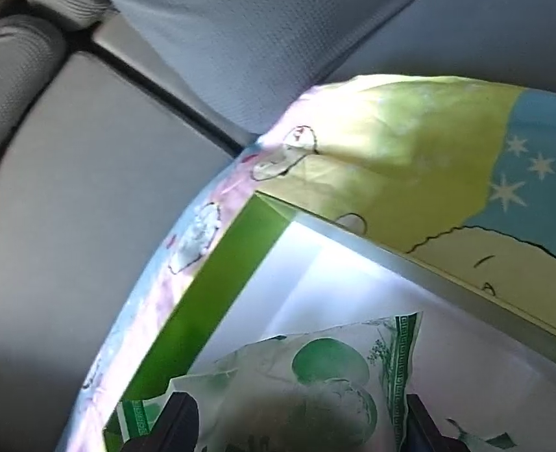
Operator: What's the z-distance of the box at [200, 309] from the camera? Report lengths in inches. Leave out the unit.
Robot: 9.9
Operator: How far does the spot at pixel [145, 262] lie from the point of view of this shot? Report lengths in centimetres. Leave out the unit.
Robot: 61.2
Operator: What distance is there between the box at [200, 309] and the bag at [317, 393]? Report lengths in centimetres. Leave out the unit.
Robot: 16.5
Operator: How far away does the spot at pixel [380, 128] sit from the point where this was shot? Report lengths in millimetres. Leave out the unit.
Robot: 339
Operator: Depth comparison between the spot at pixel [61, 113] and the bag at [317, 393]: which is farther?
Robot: spot at pixel [61, 113]
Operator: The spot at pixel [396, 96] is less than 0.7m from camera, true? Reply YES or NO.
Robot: YES
